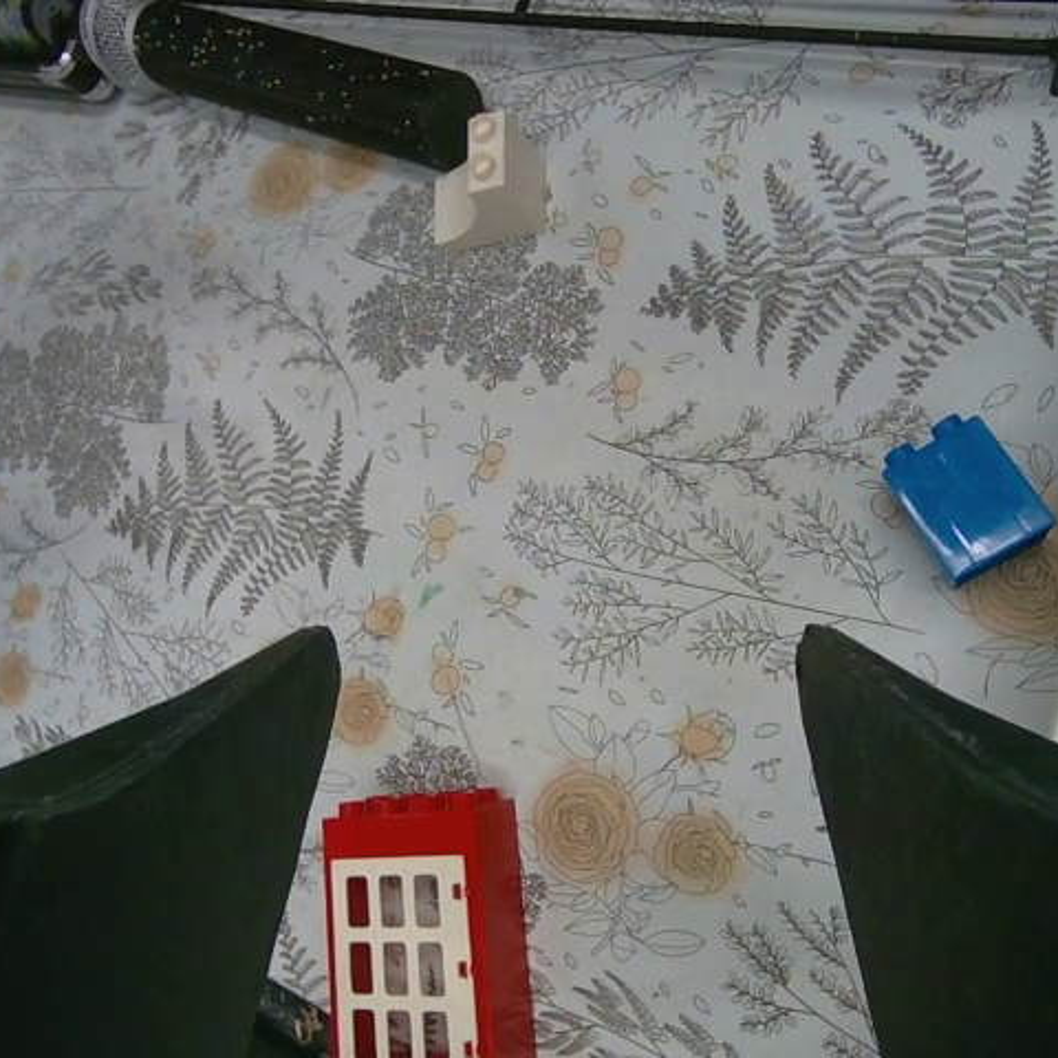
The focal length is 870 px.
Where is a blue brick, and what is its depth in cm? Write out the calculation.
Location: (964, 499)
Endpoints: (931, 439), (1008, 558)
Span in pixels = sqrt((1008 - 931)^2 + (558 - 439)^2) = 142 px
Real span ≈ 4.0 cm
Distance from the camera = focal length * real span / span in pixels = 870 * 4.0 / 142 = 24.5 cm
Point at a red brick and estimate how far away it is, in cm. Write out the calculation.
Location: (422, 926)
Endpoints: (324, 929), (522, 922)
Span in pixels = sqrt((522 - 324)^2 + (929 - 922)^2) = 198 px
Real span ≈ 7.0 cm
Distance from the camera = focal length * real span / span in pixels = 870 * 7.0 / 198 = 30.8 cm
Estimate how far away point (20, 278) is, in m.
0.482
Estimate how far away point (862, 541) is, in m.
0.287
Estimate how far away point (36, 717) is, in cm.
42.5
